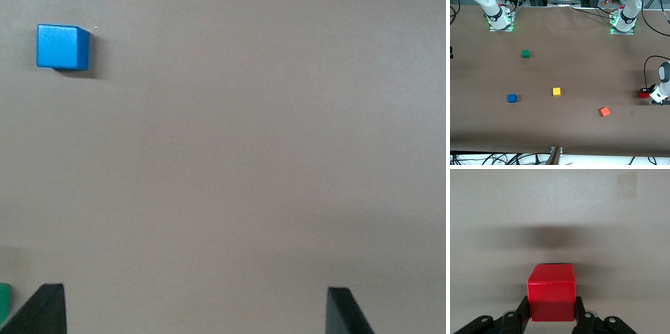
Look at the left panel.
The camera's distance to the blue block near column 65, row 47 comes out to 51.6 cm.
The scene depth at the spot at pixel column 186, row 145 is 59.1 cm.
The spot at pixel column 200, row 320 lies at roughly 63.8 cm from the camera.
The camera is separated from the spot at pixel column 74, row 113 by 57.9 cm.
As the crow flies, the blue block near column 65, row 47 to the spot at pixel column 431, row 322 is 62.6 cm.
Going straight from the spot at pixel column 171, row 142 to the spot at pixel column 74, row 113 covers 13.1 cm.
The range from the camera to the spot at pixel column 431, row 322 is 65.0 cm.
